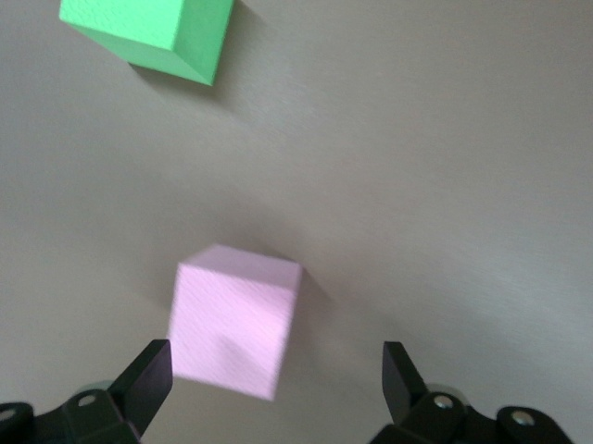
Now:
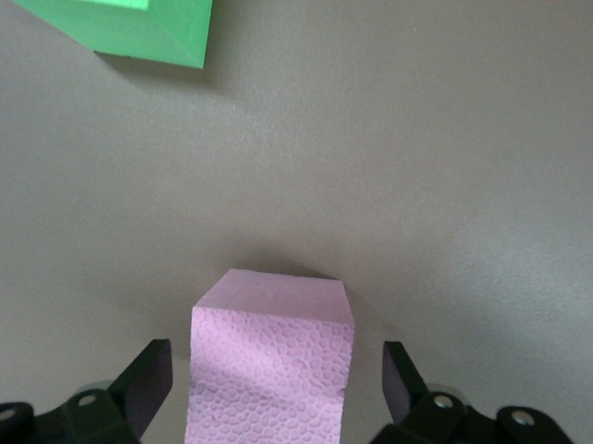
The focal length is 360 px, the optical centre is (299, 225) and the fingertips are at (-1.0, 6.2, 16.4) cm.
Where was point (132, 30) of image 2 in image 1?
[158, 57]
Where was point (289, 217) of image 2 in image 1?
[265, 209]
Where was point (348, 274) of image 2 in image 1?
[307, 259]
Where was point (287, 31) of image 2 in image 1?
[280, 64]
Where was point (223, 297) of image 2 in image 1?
[204, 262]
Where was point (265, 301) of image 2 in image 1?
[235, 269]
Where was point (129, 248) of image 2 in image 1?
[138, 220]
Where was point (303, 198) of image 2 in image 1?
[278, 195]
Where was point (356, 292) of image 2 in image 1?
[312, 275]
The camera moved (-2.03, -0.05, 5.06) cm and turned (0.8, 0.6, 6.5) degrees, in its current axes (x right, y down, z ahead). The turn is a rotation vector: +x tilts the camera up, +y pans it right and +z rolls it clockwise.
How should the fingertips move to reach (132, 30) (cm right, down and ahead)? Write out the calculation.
In image 1: (158, 57)
Lens distortion: small
Without the rotation = (158, 57) rotated by (-0.8, -0.6, -6.5) degrees = (137, 80)
Shift in y = 80 - 30 = 50 px
Pixels from centre = 80 - 225 = -145 px
Depth = (focal length * move down - pixels from centre * move ahead) / shift = (360 * (-0.05) - (-145) * 5.06) / 50 = (-18 - (-733.7)) / 50 = 715.7 / 50 = 14.3 cm
Right of the camera ≈ -6.7 cm
Down from the camera ≈ -7.9 cm
Offset = (right, down, depth) - fingertips = (-6.7, -7.9, 14.3) - (-1.0, 6.2, 16.4) = (-5.7, -14.1, -2.1) cm
Is that point where the fingertips would close? no
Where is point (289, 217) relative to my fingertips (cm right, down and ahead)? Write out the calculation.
In image 1: (265, 209)
Lens distortion: small
Without the rotation = (265, 209) rotated by (-0.8, -0.6, -6.5) degrees = (260, 218)
Shift in x = 260 - 289 = -29 px
Pixels from centre = 260 - 299 = -39 px
Depth = (focal length * move right - pixels from centre * move ahead) / shift = (360 * (-2.03) - (-39) * 5.06) / (-29) = (-730.8 - (-197.34)) / (-29) = -533.46 / (-29) = 18.4 cm
Right of the camera = (x - centre x) * depth / focal length = (289 - 299) * 18.4 / 360 = -0.5 cm
Down from the camera = (y - centre y) * depth / focal length = (217 - 225) * 18.4 / 360 = -0.4 cm
Offset = (right, down, depth) - fingertips = (-0.5, -0.4, 18.4) - (-1.0, 6.2, 16.4) = (0.5, -6.6, 2.0) cm
Is that point where the fingertips would close? no
